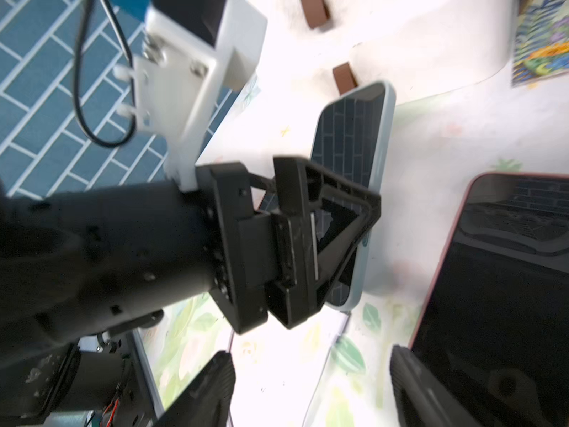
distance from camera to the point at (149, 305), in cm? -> 9.9cm.
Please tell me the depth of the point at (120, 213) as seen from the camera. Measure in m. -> 0.088m.
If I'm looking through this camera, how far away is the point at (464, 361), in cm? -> 12.6cm.
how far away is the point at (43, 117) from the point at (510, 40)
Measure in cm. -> 69.8cm.
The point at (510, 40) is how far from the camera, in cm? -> 18.7cm.
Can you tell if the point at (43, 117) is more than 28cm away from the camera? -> Yes.
